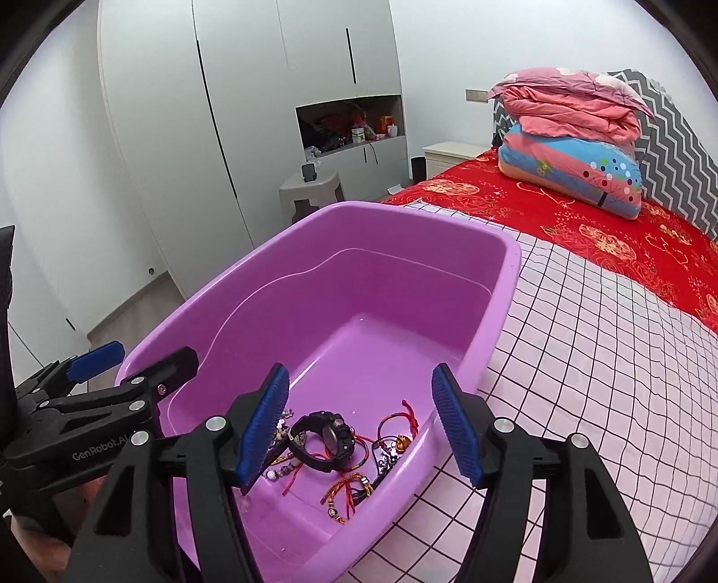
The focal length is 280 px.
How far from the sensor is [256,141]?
1.267 metres

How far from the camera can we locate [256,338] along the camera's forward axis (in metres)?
0.313

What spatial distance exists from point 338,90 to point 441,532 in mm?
2069

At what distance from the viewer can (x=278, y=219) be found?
5.298 ft

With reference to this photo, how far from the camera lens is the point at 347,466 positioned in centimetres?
27.7

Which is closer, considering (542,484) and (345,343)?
(542,484)

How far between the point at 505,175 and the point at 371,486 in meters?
1.204

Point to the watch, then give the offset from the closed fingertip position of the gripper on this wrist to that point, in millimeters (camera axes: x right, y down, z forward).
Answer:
[329,437], offset (-35, 107, 145)

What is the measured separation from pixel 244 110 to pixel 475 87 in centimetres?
153.1

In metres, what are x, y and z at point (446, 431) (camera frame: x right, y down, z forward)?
(0.035, 0.051, 0.101)

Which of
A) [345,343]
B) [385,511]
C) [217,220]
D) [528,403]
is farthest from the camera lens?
[217,220]

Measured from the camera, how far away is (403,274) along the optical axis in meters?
0.360

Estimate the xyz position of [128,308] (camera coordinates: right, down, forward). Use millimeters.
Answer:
(-1766, 18, 1540)

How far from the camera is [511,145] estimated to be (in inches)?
31.88

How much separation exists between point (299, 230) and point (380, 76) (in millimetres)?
2070

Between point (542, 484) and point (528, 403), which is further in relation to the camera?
point (528, 403)

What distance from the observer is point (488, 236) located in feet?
0.833

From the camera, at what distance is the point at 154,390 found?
9.6 cm
